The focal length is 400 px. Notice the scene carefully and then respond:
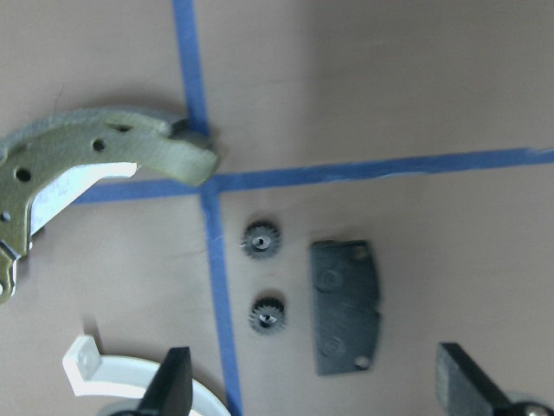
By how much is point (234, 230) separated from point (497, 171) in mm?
169

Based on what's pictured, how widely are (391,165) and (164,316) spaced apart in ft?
0.585

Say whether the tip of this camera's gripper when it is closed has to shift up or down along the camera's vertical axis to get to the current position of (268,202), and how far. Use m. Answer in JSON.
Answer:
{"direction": "up", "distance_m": 0.062}

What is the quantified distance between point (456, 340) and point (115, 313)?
23.9cm

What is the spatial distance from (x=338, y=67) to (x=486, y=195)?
124 mm

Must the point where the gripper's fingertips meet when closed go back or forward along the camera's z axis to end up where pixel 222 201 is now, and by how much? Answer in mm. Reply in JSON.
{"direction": "forward", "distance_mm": 90}

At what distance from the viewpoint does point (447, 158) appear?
247 millimetres

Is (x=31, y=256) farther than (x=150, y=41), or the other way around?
(x=31, y=256)

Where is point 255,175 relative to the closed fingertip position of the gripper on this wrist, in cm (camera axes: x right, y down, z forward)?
(-2.7, -7.8, 8.6)

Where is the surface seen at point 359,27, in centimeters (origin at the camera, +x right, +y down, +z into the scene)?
(4.5, -10.2, 22.4)

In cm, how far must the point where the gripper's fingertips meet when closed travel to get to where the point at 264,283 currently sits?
10.5

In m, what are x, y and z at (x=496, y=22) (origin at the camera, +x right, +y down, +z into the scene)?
(0.122, -0.105, 0.225)

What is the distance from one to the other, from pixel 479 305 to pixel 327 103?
0.577 ft

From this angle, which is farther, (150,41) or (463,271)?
(463,271)

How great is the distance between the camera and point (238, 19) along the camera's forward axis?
0.221 metres

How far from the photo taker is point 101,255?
25.9 centimetres

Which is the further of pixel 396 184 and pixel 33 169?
pixel 396 184

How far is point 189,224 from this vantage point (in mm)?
253

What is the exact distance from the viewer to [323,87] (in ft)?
0.766

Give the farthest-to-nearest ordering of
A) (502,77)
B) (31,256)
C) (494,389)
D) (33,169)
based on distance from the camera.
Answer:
1. (31,256)
2. (502,77)
3. (33,169)
4. (494,389)

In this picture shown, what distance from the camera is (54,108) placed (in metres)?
0.233

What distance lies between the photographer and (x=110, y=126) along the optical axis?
8.20 inches

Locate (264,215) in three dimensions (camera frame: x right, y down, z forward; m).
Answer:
(-0.009, 0.004, 0.254)

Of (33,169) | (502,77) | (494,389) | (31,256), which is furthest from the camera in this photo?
(31,256)

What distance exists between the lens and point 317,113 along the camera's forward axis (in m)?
0.238

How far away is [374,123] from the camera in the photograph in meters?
0.240

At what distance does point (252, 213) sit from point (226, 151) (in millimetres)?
42
